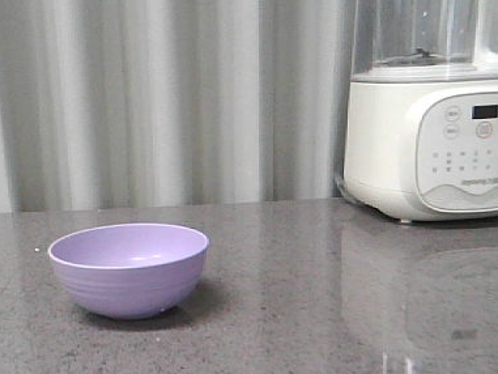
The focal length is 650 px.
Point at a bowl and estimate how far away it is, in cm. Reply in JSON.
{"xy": [122, 271], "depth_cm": 47.5}
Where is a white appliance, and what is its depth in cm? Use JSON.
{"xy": [445, 144], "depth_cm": 71.2}
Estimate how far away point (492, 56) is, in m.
0.740
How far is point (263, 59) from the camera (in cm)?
89.0
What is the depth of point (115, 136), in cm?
93.4
